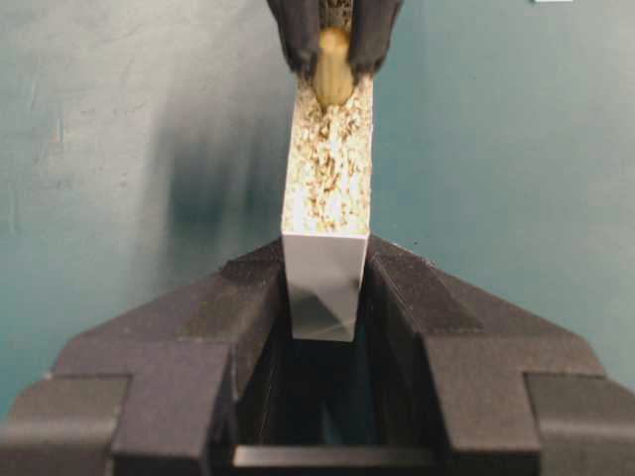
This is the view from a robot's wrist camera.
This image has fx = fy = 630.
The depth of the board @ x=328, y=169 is 12cm.
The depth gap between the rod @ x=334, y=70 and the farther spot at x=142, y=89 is 5cm.
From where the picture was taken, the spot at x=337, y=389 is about 13cm away.
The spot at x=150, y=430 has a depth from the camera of 6cm.
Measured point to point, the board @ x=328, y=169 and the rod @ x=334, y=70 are 2cm apart.
